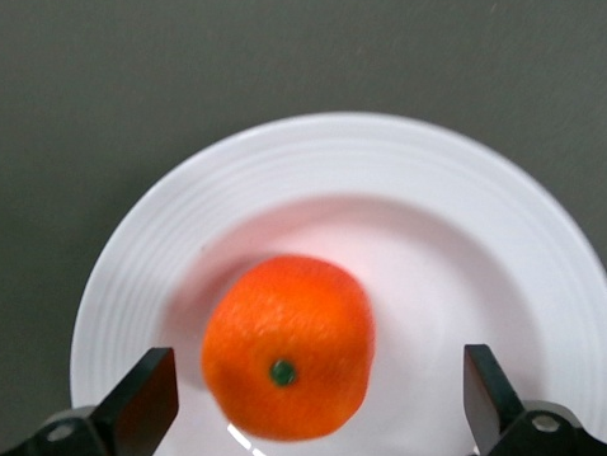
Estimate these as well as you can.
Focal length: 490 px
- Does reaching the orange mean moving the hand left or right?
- It's left for the orange.
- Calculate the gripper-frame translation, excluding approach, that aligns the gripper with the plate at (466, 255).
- Shift 0.056 metres right and 0.033 metres up.
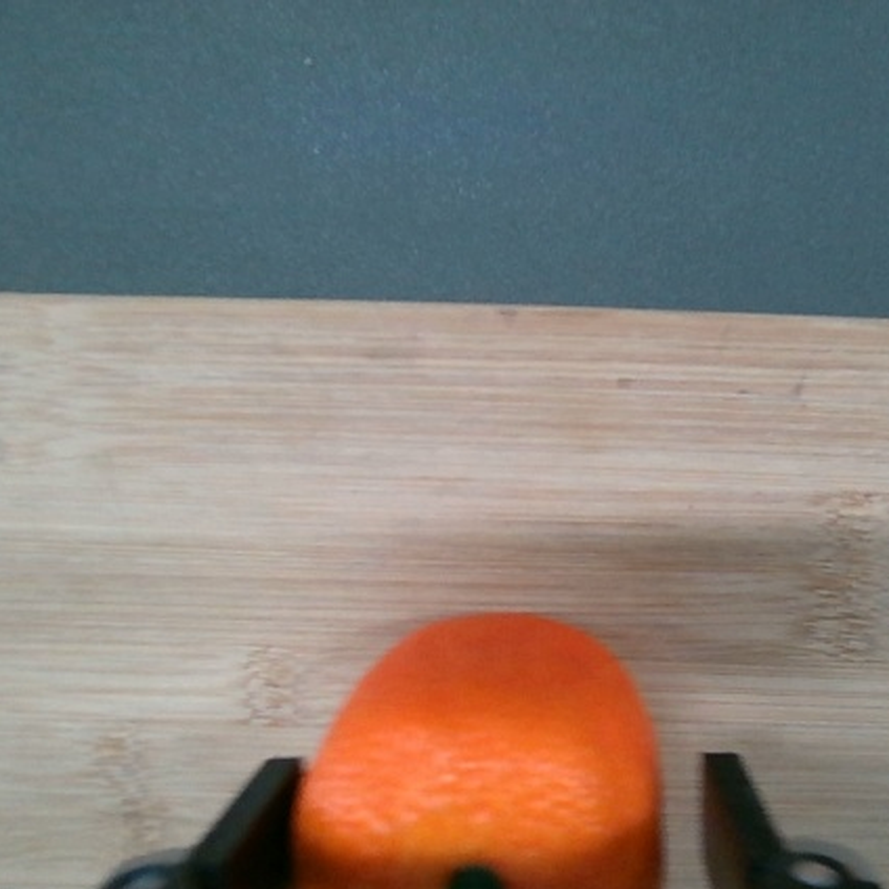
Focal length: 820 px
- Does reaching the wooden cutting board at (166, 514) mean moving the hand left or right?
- It's left for the wooden cutting board.
